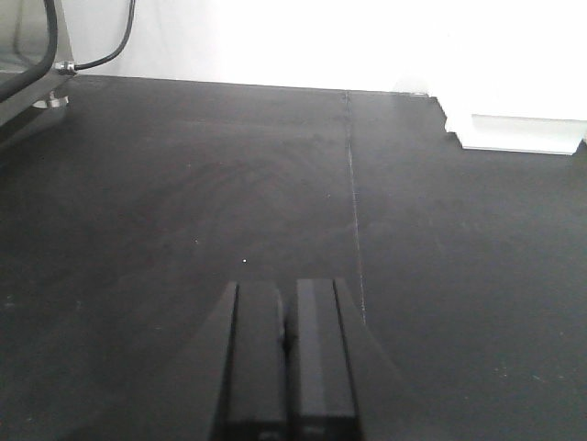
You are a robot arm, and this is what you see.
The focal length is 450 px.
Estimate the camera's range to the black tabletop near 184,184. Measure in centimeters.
46.6
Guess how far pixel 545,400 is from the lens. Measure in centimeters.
26.5
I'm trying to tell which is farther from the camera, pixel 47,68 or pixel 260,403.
pixel 47,68
